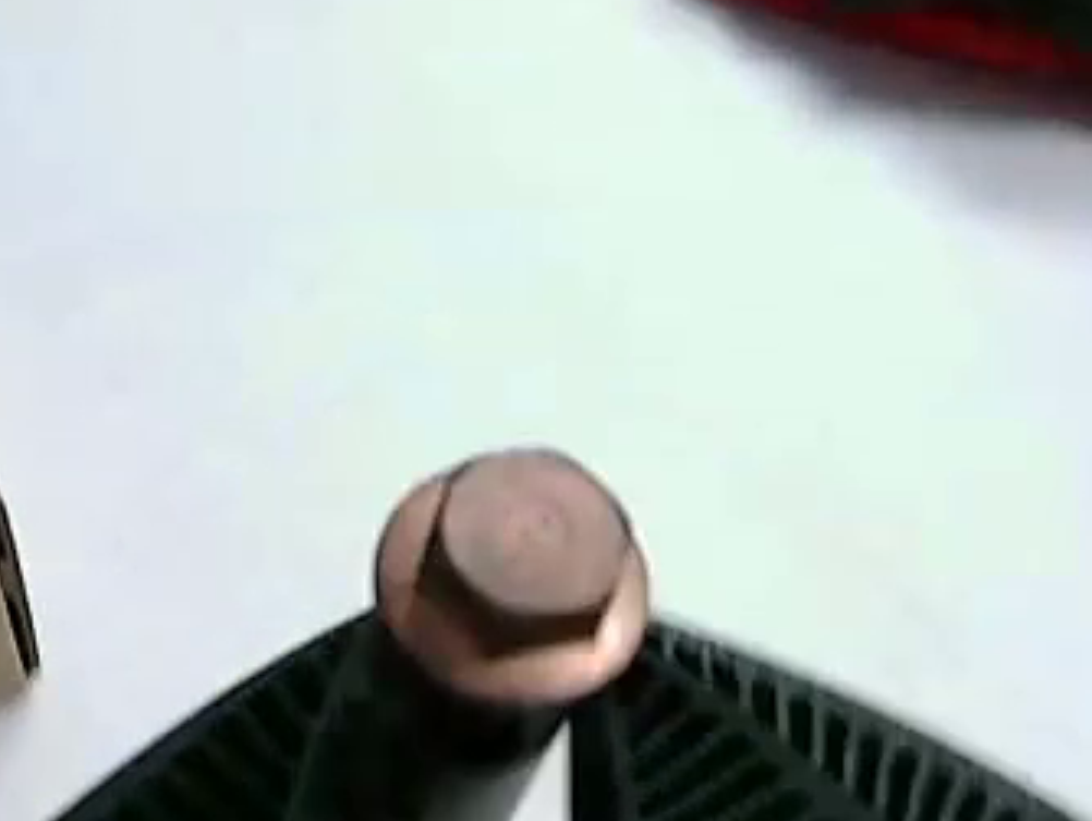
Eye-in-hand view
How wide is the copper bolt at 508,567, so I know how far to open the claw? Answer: 2.3 centimeters.
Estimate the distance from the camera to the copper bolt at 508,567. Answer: 11.8 centimeters.
